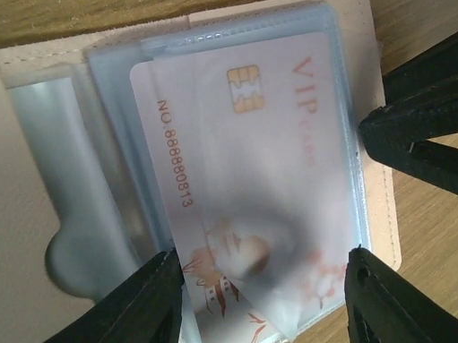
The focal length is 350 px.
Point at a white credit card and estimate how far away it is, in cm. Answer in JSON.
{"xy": [241, 119], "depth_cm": 9.1}
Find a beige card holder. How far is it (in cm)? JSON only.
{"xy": [21, 307], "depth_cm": 8.8}
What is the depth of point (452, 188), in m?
0.10
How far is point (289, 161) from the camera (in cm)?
9.9
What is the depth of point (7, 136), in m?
0.08
